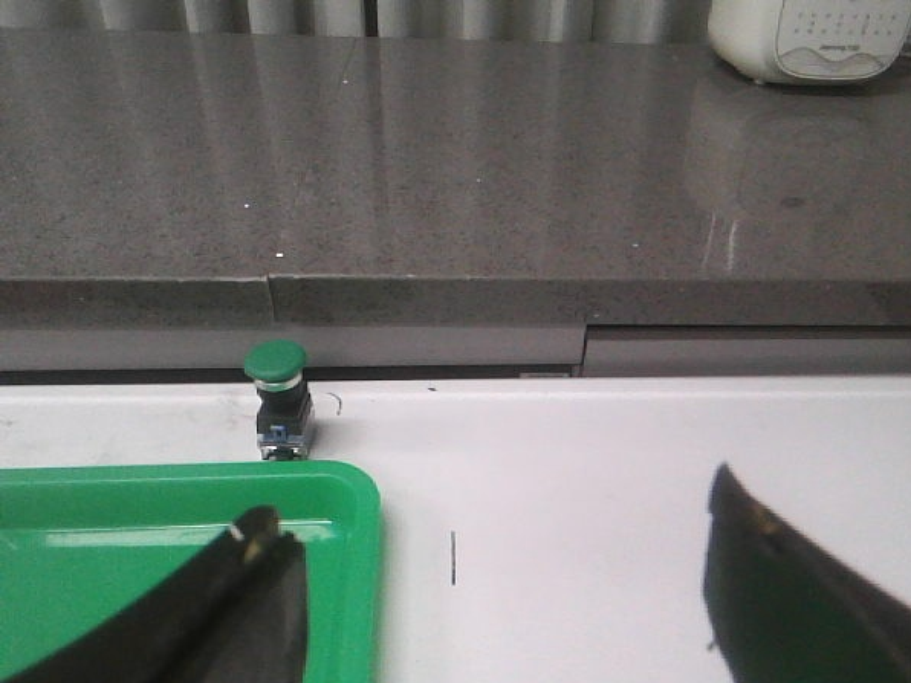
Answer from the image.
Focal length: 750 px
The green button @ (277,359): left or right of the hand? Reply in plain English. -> Pretty sure it's left.
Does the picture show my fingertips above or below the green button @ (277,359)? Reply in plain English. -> In the picture, the fingertips are below the green button @ (277,359).
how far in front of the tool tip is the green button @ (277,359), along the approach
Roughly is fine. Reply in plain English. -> Estimated 34 cm.
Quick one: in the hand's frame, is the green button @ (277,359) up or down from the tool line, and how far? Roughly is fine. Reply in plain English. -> The gripper should go 10 cm down.
